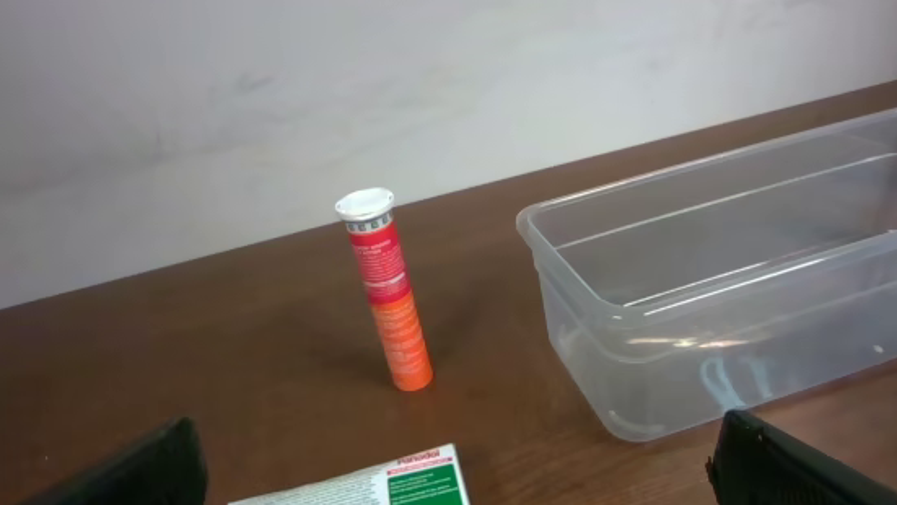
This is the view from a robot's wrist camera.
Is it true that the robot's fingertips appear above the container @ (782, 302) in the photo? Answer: no
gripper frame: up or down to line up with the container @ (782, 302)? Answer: down
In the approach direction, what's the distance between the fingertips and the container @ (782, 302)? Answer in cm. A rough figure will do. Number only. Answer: 14
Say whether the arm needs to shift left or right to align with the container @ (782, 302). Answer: right
